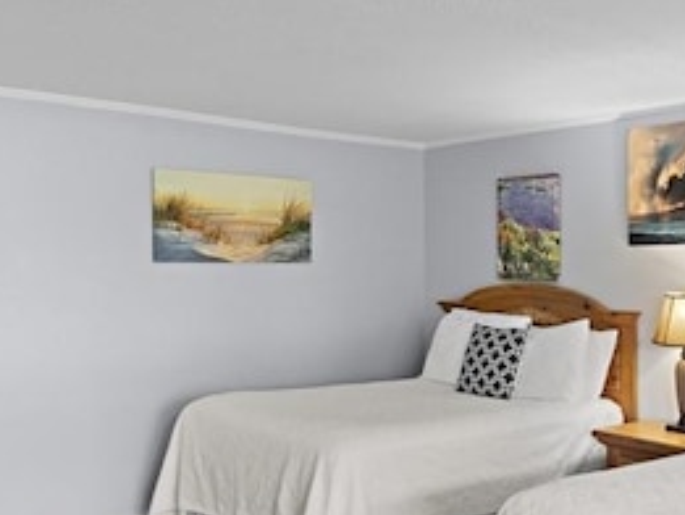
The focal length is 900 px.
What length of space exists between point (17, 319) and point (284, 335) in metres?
1.54

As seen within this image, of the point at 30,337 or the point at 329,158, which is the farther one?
the point at 329,158

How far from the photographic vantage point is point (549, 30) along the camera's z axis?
322cm

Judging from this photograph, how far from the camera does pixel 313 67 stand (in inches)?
151

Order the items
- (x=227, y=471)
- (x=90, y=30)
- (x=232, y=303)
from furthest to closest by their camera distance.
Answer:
(x=232, y=303), (x=227, y=471), (x=90, y=30)

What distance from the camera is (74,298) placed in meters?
4.56

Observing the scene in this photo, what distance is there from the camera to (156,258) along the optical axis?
483 centimetres

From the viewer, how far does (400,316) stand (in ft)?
19.3

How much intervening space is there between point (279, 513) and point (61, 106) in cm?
228

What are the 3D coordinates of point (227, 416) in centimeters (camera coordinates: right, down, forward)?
(-54, 75, 421)

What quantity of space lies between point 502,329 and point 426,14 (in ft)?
7.14

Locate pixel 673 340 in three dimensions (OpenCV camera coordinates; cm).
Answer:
(157, 39, 416)

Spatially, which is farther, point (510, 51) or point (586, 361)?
point (586, 361)

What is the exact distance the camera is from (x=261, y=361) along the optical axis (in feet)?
17.1

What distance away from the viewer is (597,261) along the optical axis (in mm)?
4871

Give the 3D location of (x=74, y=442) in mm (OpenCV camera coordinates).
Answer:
(-1333, 936, 4538)

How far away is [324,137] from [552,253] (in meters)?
1.54

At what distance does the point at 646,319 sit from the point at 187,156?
2582 mm

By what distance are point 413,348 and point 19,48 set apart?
10.4 feet

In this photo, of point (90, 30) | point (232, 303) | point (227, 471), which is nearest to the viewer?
point (90, 30)

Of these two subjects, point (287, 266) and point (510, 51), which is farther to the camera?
point (287, 266)

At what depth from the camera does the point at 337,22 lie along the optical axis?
3.17 m

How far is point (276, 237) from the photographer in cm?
529
